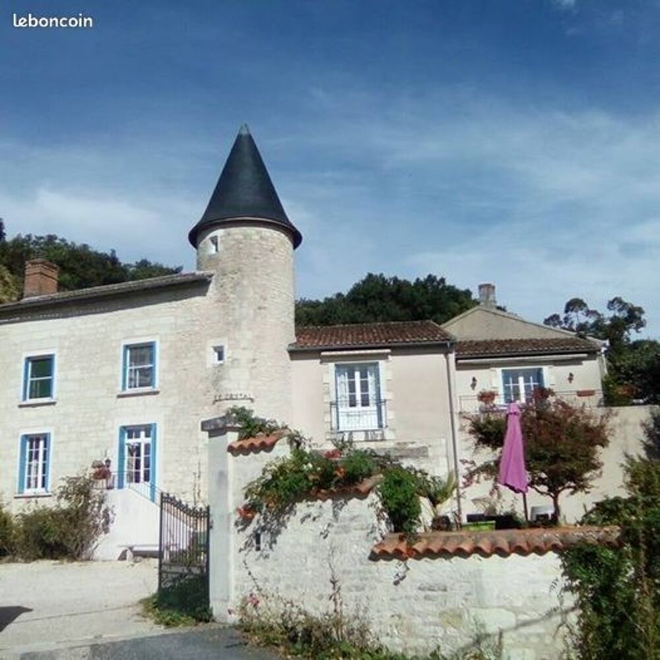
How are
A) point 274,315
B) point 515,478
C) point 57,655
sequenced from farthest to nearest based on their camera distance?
point 274,315 → point 515,478 → point 57,655

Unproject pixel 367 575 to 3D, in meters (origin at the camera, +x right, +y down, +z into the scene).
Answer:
(0.42, 2.72, 7.59)

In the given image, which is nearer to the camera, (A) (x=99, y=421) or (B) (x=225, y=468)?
(B) (x=225, y=468)

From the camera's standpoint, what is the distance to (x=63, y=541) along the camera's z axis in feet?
53.5

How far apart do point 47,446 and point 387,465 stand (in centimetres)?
1410

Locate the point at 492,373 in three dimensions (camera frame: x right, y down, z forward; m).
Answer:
(4.72, 1.28, 19.91)

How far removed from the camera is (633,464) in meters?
14.7

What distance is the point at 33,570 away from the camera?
14484 mm

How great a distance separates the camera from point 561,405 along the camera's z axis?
57.3ft

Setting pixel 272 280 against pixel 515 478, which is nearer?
pixel 515 478

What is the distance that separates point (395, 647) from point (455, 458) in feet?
36.7

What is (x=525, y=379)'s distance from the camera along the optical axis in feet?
65.1

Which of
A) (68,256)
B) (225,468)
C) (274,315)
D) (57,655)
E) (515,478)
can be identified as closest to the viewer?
(57,655)

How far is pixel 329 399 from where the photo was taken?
19.1 meters

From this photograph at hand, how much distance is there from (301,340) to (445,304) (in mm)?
22772

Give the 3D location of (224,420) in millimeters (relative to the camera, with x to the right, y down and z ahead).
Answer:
(-1395, 1186, 9000)

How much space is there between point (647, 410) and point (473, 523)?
34.5 ft

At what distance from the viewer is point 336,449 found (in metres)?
9.34

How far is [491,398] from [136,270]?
33.6 metres

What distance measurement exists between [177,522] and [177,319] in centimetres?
1007

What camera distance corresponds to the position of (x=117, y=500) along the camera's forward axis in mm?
16859

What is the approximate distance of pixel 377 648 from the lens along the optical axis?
7.33 m

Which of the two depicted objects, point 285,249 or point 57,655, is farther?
point 285,249
